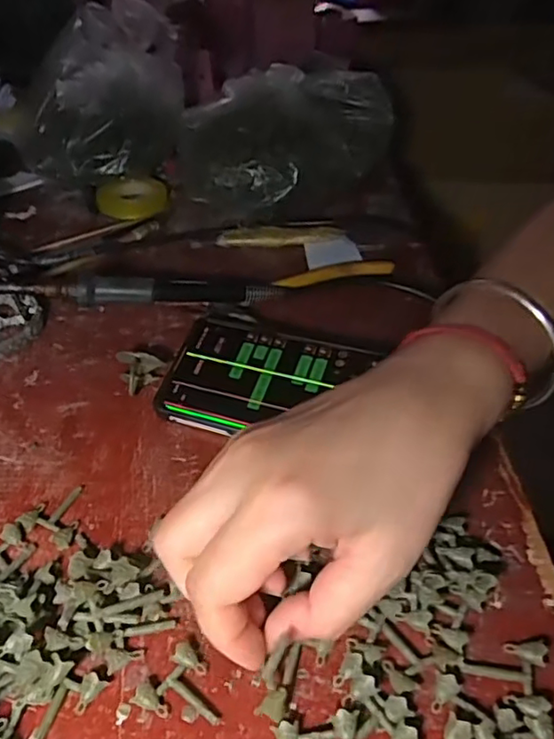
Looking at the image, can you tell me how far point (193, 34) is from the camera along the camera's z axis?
0.735 metres

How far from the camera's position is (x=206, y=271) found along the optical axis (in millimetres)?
461

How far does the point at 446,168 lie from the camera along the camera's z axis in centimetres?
78.3

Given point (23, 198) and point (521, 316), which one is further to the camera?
point (23, 198)

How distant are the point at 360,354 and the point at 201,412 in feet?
0.326

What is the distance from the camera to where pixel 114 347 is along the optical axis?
1.280 ft

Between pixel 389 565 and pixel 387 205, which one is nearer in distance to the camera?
pixel 389 565

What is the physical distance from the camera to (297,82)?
1.731 feet

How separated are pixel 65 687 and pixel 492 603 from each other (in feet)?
0.613

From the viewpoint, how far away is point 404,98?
0.688m

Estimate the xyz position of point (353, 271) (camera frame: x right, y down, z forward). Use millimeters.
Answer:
(54, -69, 448)

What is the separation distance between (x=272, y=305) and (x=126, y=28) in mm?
304

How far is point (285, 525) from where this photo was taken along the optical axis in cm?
19.3

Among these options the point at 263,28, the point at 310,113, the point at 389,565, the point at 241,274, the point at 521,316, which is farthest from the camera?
the point at 263,28

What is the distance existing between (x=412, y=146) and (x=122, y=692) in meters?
0.689

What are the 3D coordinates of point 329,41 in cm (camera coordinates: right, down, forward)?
(5.6, -36.7, 71.5)

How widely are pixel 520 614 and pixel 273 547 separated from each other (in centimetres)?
13.5

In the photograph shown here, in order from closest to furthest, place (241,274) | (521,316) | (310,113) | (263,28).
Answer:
(521,316) < (241,274) < (310,113) < (263,28)

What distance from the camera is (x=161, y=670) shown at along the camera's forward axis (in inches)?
9.31

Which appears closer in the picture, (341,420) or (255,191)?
(341,420)

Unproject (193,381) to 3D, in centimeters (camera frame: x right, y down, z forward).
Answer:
(-4.9, 0.8, 34.7)

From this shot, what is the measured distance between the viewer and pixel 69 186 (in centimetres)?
55.4

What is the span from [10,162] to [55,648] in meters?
0.512
